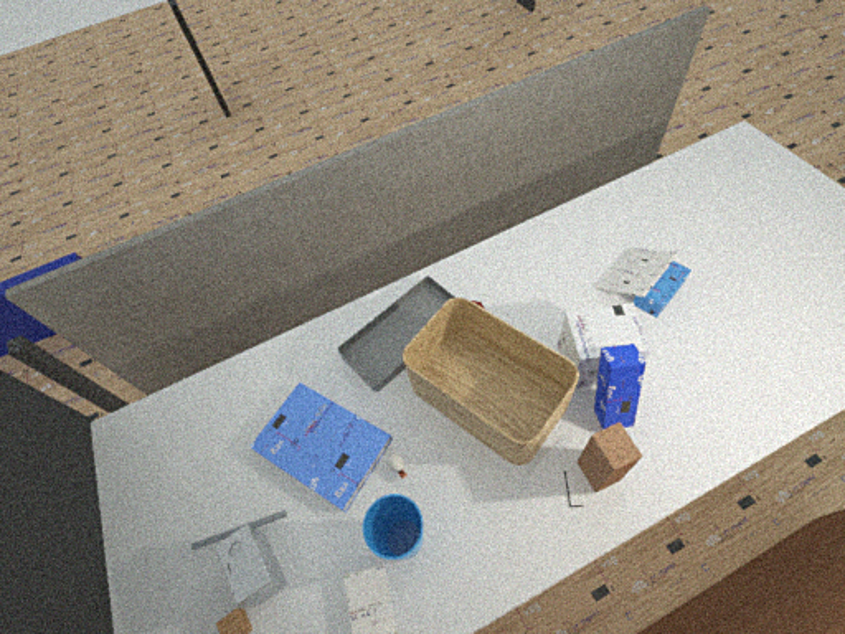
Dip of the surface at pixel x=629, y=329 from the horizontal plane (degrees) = 0
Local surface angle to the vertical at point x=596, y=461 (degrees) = 0
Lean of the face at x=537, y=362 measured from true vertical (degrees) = 0
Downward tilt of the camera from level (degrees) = 57
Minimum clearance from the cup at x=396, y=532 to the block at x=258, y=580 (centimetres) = 14.7
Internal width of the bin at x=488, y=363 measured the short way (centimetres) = 15.4
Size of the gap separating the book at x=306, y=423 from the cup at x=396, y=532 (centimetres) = 6.9
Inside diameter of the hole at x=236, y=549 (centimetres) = 2.2
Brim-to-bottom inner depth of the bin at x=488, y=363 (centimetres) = 10.9
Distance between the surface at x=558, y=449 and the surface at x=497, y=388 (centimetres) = 14.3
